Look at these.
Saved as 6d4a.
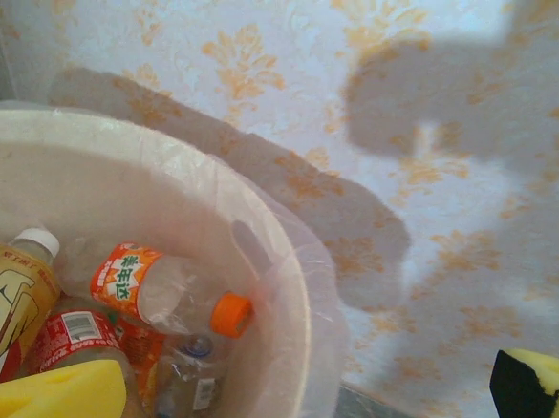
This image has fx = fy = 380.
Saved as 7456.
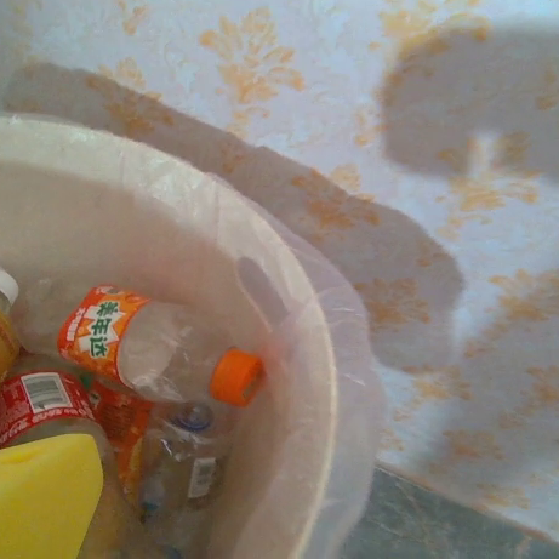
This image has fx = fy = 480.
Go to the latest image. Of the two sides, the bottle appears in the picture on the left.
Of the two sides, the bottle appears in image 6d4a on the left.
